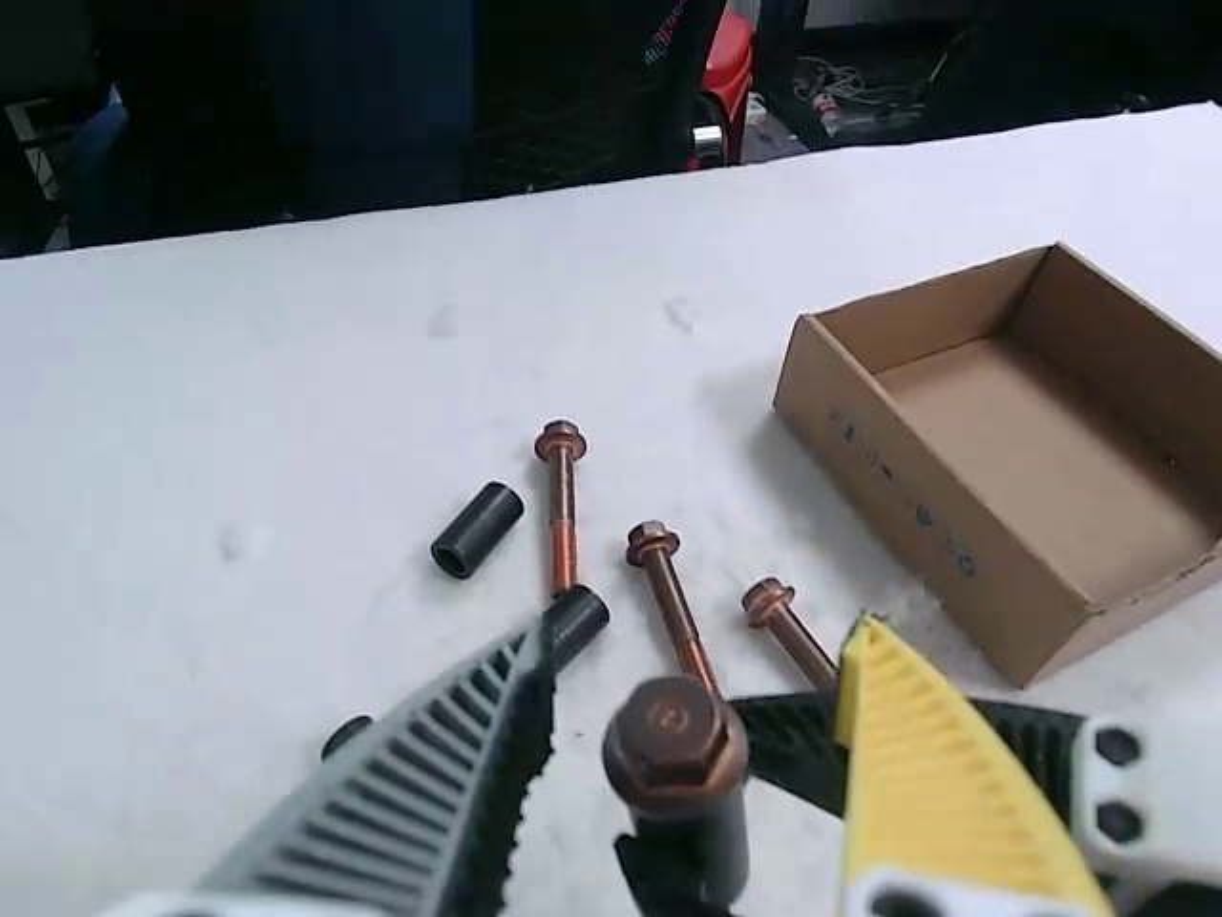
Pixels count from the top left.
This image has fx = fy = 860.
Query: Teleop here, how wide is the sleeve at (474, 530) so I can set the jaws? [m] Leave out the unit.
Result: 0.017
Query: What would the sleeve at (474, 530) measure tip to tip? [m] Leave out the unit.
Result: 0.037
Query: Distance from the box at (917, 518) to the loose bolts at (669, 595)? [m] Leave out the unit.
Result: 0.095
